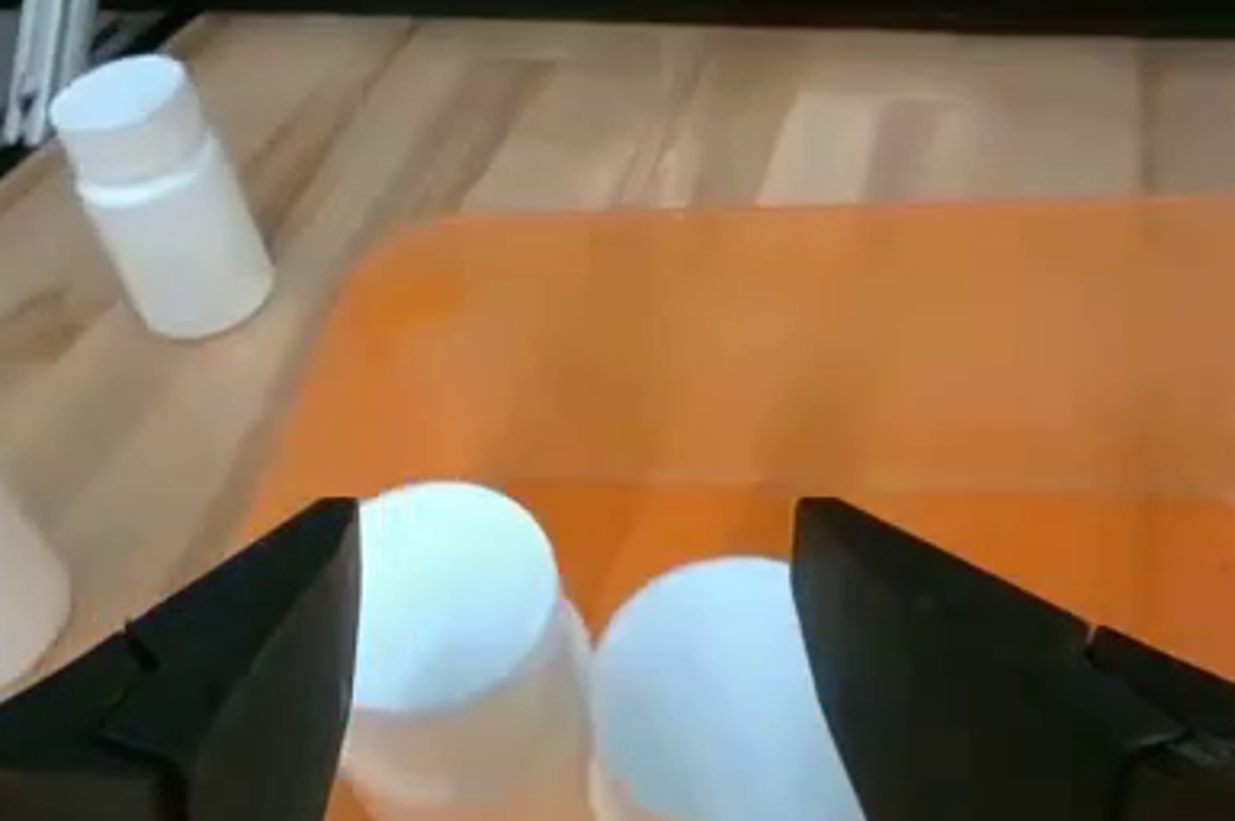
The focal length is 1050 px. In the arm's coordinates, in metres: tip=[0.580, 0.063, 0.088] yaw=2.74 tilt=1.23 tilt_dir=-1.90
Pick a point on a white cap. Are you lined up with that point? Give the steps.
White cap: pixel (126, 110)
Spot straight below the gripper: (634, 717)
Offset right in the picture ≈ -0.107 m
Offset up in the picture ≈ 0.168 m
Picture right, in the arm's axes = (cos(yaw), sin(yaw)) = (cos(2.74), sin(2.74)) = (-0.920, 0.391)
Picture up, in the arm's axes = (-sin(yaw), cos(yaw)) = (-0.391, -0.920)
Move = offset right * picture right + offset up * picture up = -0.107 * (-0.920, 0.391) + 0.168 * (-0.391, -0.920) = (0.033, -0.196) m
Goal = tip + move = (0.580, 0.063) + (0.033, -0.196) = (0.613, -0.133) m
Length of the move = sqrt(0.033^2 + (-0.196)^2) = 0.199 m
Lined up (within 0.02 m)? 0.199 >= 0.02, so no
